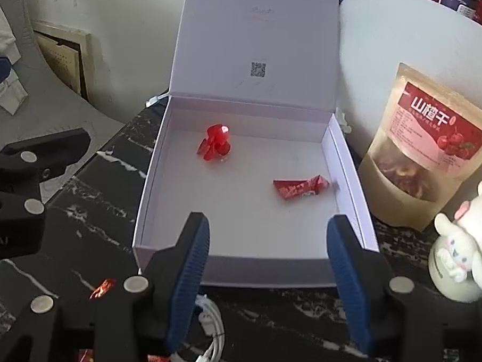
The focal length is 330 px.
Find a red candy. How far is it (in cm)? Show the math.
Position in the image: (216, 145)
Opposite edges: (208, 160), (225, 125)
Size in pixels = √((225 − 208)² + (160 − 125)²) = 39 px
Real size ≈ 4.9 cm
Distance = focal length × real size ÷ size in pixels = 330 × 4.9 ÷ 39 = 41.5 cm
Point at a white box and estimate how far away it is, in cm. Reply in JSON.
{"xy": [261, 10], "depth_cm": 43.5}
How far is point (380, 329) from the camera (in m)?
0.07
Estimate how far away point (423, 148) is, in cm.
32.8
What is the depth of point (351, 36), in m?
0.44
